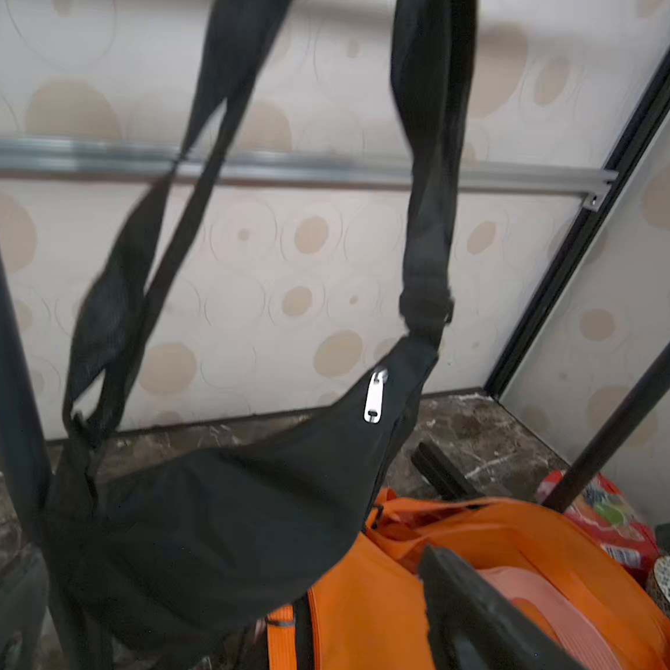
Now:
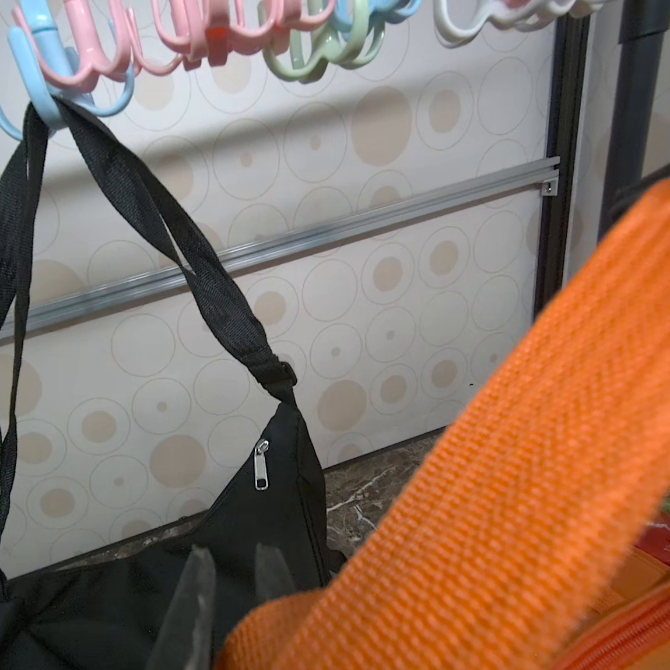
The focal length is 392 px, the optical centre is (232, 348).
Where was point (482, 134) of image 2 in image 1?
[568, 121]
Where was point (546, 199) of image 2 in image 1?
[584, 211]
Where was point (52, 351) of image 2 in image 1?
[59, 205]
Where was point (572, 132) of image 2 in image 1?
[639, 153]
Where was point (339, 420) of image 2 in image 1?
[331, 366]
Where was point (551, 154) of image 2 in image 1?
[610, 167]
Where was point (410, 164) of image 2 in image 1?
[498, 126]
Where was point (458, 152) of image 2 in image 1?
[541, 132]
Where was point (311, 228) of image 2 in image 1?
[385, 160]
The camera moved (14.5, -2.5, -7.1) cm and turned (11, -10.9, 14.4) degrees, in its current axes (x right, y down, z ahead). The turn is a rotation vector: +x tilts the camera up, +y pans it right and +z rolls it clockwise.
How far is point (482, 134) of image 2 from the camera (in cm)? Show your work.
Match in image 1: (568, 121)
Lens distortion: small, but non-square pixels can throw off triangulation
Estimated depth ≈ 65.9 cm
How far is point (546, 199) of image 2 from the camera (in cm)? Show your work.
Match in image 1: (584, 211)
Lens distortion: small, but non-square pixels can throw off triangulation
Estimated depth ≈ 70.9 cm
